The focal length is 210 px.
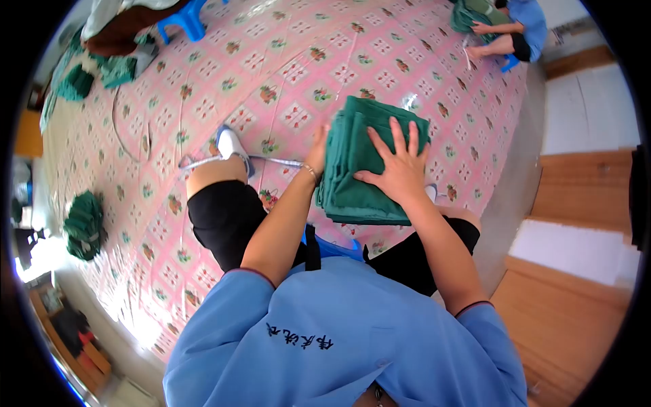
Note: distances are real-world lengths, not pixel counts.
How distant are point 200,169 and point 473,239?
1.977ft

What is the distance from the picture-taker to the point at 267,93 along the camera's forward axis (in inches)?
28.95

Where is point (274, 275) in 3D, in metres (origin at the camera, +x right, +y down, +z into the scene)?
(-0.091, 0.128, 0.320)

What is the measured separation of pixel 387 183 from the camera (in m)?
0.374

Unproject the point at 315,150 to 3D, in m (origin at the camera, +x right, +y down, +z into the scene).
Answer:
(-0.028, -0.096, 0.410)

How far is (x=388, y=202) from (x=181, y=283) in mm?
912

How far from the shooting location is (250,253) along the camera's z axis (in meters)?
0.318

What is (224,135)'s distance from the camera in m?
0.672

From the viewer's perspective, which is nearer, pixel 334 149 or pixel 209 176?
pixel 209 176

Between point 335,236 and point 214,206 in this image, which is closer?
point 214,206

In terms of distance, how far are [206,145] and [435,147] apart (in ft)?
3.300

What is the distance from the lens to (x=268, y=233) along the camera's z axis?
1.096 feet

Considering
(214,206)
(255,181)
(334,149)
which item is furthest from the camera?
(255,181)

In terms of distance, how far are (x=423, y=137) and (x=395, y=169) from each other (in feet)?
0.346

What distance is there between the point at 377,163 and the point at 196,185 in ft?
1.092

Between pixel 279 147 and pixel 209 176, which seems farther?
pixel 279 147

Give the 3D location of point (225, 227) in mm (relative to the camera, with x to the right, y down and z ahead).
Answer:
(-170, 48, 310)

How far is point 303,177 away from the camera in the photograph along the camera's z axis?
0.384 metres

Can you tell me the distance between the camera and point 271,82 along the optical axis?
0.737m

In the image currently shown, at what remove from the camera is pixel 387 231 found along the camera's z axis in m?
0.845

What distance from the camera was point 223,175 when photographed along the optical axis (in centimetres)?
33.4

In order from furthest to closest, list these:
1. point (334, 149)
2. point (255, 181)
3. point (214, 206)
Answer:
point (255, 181) > point (334, 149) > point (214, 206)

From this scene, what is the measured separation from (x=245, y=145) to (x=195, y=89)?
386mm
